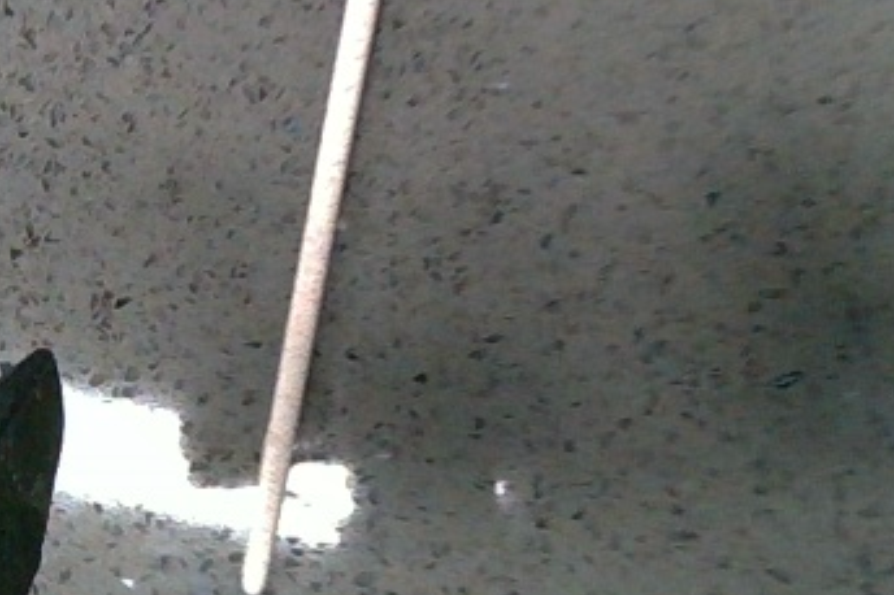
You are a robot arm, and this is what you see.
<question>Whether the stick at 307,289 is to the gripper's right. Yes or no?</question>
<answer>No</answer>
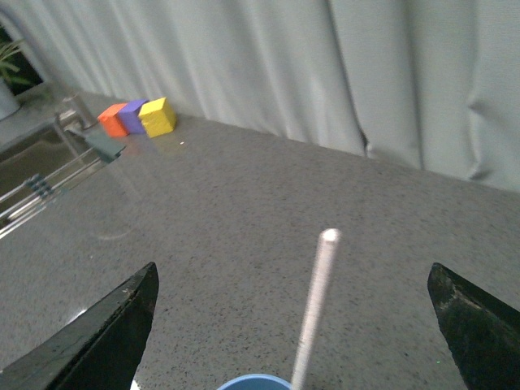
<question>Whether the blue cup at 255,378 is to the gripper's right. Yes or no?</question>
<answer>No</answer>
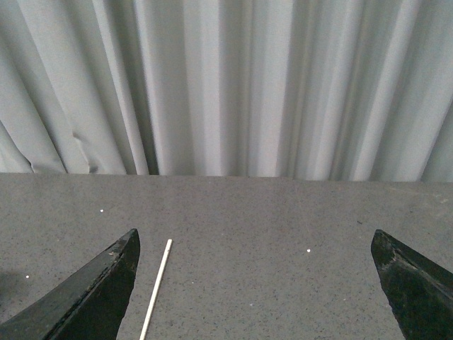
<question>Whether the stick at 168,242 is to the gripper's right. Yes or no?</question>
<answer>No</answer>
